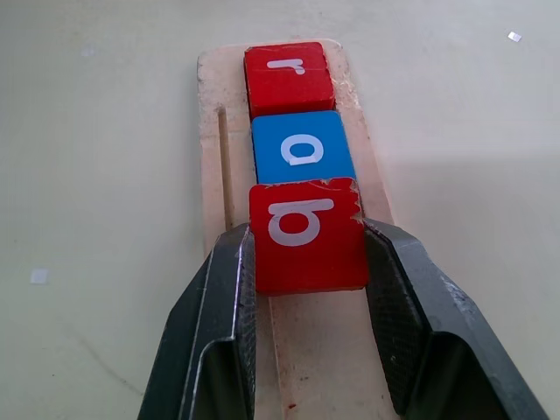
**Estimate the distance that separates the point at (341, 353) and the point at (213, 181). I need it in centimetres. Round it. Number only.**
7

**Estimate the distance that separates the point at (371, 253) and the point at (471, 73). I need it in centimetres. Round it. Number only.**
10

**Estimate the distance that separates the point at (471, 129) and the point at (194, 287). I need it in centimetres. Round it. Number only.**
12

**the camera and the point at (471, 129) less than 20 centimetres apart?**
Yes

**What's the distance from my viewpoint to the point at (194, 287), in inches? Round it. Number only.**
3

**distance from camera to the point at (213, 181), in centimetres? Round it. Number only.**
12

